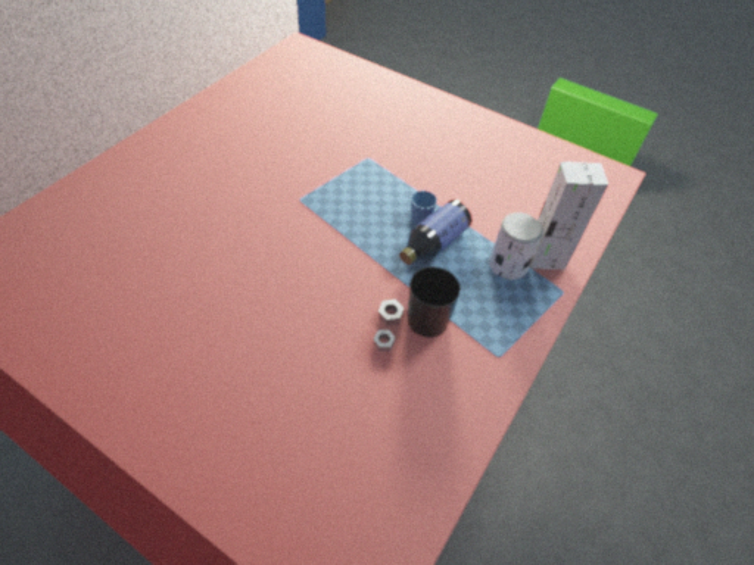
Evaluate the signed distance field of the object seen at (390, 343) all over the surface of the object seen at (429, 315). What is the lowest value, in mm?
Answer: About 39mm.
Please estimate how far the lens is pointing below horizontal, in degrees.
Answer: About 52 degrees.
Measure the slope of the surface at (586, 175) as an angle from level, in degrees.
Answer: About 1 degree.
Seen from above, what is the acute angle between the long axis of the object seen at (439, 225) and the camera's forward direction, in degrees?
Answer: About 39 degrees.
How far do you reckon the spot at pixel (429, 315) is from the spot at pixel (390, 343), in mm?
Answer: About 83mm.
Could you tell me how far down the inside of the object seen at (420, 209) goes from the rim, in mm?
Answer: About 43mm.
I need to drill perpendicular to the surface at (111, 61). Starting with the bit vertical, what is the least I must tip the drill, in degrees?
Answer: About 90 degrees.
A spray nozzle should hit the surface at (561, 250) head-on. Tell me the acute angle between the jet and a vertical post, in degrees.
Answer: About 90 degrees.
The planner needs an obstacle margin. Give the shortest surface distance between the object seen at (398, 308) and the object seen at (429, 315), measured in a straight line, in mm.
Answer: About 8mm.
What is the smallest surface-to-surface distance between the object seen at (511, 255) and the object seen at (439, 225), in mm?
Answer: About 64mm.
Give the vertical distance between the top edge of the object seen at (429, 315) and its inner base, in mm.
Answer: About 93mm.
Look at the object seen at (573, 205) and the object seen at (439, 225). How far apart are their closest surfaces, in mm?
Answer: About 114mm.
